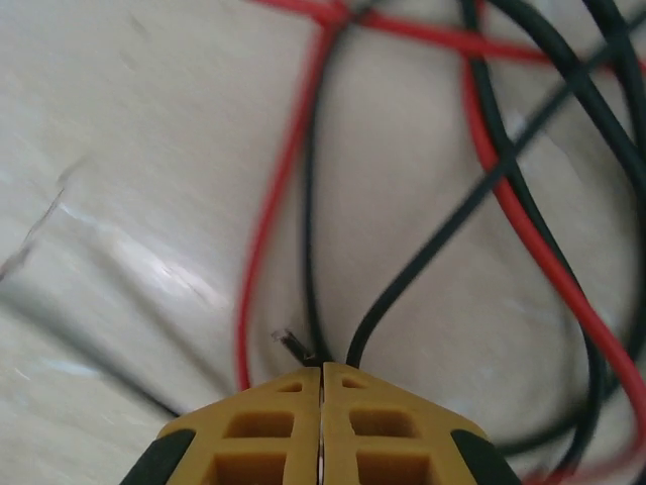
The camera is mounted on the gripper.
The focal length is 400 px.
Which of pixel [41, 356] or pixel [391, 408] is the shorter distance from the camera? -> Going with pixel [391, 408].
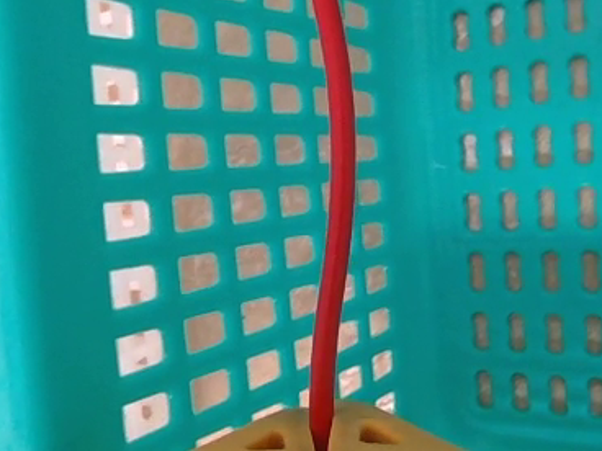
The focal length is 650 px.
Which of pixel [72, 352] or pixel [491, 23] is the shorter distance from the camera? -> Going with pixel [72, 352].
